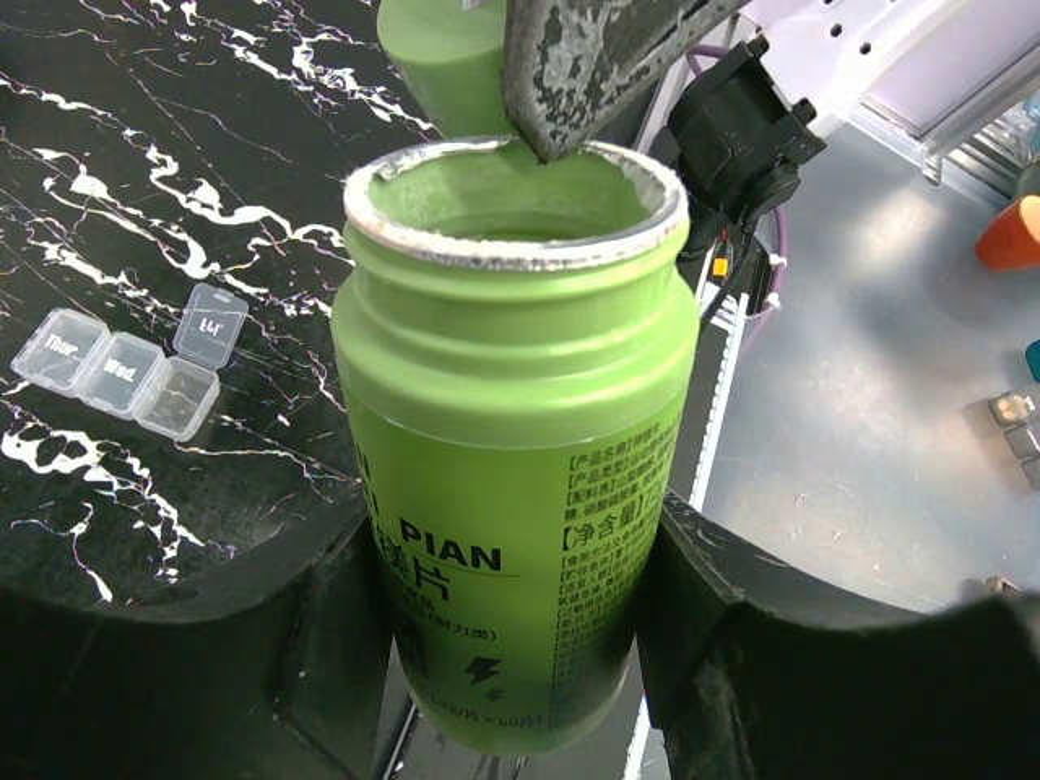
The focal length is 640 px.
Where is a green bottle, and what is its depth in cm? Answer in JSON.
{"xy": [514, 309], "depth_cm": 6.7}
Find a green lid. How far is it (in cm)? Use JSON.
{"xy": [446, 47], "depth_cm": 8.8}
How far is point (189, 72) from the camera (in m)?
0.412
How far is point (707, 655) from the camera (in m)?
0.081
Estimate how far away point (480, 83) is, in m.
0.089
